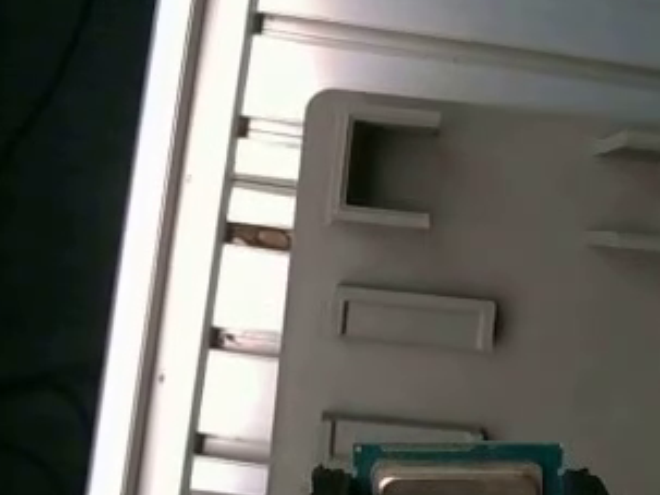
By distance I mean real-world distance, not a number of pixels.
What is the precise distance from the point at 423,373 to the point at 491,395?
0.086 feet

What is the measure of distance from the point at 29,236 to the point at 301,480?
949mm

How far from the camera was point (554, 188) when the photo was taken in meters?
0.313

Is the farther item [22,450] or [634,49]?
[22,450]

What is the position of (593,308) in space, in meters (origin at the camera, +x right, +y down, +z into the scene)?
(0.098, 0.023, 0.315)

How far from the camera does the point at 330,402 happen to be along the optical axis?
320mm

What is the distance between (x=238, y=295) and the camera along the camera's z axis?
0.330 meters

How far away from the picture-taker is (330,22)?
0.323 m

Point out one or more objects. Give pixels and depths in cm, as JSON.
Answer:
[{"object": "fixture plate", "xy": [576, 295], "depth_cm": 31.5}, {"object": "desk", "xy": [173, 186], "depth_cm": 33.0}]

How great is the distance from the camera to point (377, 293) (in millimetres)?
308

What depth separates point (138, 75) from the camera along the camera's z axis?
116.5 centimetres

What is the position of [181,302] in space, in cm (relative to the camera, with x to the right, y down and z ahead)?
(-5.5, 2.0, 33.2)

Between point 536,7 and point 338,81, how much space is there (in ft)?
0.266

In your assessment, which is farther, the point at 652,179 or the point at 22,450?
the point at 22,450

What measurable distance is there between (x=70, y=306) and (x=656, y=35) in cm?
99.9

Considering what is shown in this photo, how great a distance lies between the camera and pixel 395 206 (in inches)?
12.47

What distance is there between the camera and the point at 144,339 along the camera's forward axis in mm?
331

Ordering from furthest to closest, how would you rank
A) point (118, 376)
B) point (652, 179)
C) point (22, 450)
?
point (22, 450)
point (118, 376)
point (652, 179)
